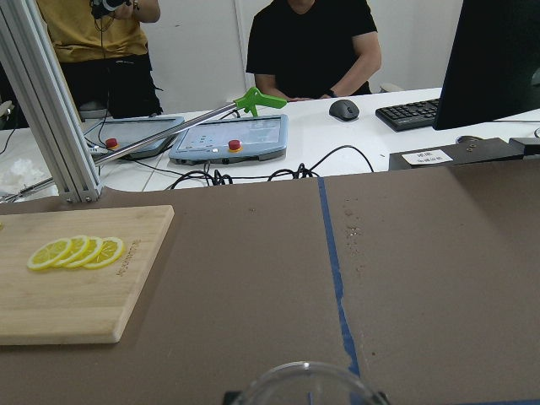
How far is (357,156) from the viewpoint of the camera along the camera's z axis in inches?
36.73

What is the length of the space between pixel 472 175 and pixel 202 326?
470mm

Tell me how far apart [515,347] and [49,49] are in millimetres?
667

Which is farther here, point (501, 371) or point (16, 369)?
point (16, 369)

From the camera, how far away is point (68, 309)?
0.435m

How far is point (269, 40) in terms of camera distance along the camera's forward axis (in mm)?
1492

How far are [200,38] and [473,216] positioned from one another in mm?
2203

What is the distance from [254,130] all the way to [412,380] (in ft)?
2.659

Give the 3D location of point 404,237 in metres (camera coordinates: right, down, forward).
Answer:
(0.173, 0.047, 0.506)

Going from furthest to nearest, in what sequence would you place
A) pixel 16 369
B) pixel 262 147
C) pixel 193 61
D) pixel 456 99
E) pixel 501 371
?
pixel 193 61 > pixel 262 147 > pixel 456 99 > pixel 16 369 > pixel 501 371

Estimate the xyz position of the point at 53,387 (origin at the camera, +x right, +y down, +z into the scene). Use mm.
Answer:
(-208, 179, 372)

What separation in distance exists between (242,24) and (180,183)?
1.746 metres

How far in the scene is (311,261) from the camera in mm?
485

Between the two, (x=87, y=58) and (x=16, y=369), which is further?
(x=87, y=58)

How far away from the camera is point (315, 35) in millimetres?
1444

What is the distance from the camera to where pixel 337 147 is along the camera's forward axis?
983mm

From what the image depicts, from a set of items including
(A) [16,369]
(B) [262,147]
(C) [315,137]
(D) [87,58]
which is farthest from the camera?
(D) [87,58]

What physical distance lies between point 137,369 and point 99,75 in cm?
150.1

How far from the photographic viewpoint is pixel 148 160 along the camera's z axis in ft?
3.372

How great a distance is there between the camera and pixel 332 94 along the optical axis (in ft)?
4.834

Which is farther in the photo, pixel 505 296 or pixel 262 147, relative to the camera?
pixel 262 147

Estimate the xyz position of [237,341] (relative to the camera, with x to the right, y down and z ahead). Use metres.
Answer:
(-0.034, 0.143, 0.397)

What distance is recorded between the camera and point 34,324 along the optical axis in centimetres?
42.1
